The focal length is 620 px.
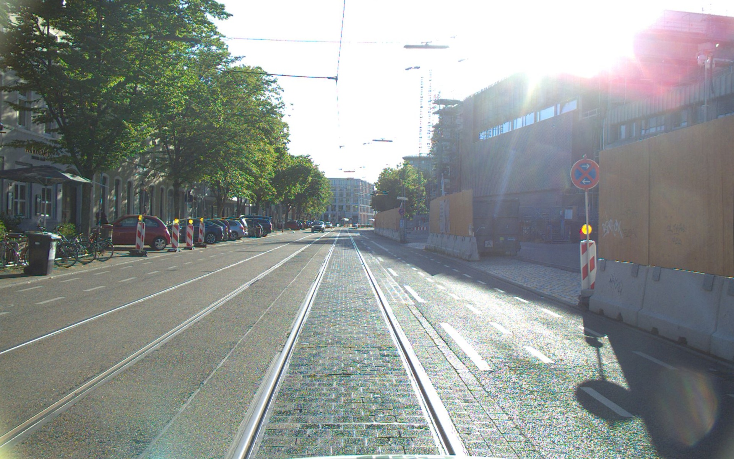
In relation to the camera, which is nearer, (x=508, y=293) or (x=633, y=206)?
(x=633, y=206)

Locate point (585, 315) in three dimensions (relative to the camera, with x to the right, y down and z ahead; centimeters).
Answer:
(393, 158, 1144)

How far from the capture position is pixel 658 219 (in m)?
10.00

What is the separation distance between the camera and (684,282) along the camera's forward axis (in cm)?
919

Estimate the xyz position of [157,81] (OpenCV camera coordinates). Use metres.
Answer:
(-7.78, -4.96, 22.27)

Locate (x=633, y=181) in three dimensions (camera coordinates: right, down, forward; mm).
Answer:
(4577, -747, 10858)

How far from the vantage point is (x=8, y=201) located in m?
25.9

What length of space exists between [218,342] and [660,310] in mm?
6785

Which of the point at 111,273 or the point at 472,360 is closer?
the point at 472,360

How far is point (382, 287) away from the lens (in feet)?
48.4

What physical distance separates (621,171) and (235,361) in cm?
803

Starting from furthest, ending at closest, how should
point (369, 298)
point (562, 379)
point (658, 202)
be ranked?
point (369, 298) > point (658, 202) > point (562, 379)

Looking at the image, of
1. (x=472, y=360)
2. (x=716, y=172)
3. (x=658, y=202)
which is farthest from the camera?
(x=658, y=202)

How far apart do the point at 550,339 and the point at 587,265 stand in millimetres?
4535

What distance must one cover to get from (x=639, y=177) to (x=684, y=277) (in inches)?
81.4

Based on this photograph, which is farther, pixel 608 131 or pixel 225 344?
pixel 608 131

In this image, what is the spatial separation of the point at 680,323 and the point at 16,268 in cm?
1669

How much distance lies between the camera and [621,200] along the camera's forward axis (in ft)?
37.3

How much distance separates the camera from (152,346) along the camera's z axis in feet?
24.1

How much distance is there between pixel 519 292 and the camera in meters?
15.1

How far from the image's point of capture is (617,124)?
5647 centimetres

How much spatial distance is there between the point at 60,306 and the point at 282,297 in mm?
3898

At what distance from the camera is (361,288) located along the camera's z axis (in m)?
14.1
